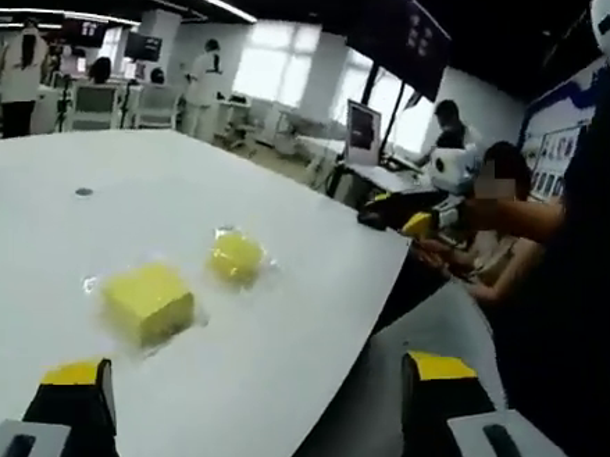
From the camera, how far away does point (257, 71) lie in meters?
5.168

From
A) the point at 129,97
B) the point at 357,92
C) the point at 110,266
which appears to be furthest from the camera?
the point at 357,92

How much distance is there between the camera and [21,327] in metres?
0.192

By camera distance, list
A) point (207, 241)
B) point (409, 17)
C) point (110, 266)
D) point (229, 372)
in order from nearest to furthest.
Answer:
point (229, 372) → point (110, 266) → point (207, 241) → point (409, 17)

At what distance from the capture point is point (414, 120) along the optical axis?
421.1 centimetres

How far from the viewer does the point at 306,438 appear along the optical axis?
0.240 m

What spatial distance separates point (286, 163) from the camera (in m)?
4.761

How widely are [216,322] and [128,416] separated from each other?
0.168 meters

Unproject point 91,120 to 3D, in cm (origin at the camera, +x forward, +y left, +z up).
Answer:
(194.1, 183.2, 96.5)

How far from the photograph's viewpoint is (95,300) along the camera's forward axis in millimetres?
283

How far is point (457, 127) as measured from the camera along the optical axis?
1838 millimetres

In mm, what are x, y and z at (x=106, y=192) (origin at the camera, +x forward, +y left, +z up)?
(523, 421, 78)

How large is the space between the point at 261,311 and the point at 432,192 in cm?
32.7

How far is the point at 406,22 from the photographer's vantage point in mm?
856

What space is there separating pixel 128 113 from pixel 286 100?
9.609ft

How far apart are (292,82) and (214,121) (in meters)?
1.927

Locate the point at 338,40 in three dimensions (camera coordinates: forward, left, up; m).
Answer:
(4.502, -0.723, 3.333)

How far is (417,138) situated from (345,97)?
4.669ft

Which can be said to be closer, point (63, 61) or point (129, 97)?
point (63, 61)

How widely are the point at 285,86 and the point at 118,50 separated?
4.092 m

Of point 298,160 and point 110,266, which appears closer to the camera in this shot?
point 110,266

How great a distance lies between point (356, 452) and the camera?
0.238 meters

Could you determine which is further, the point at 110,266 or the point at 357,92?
the point at 357,92
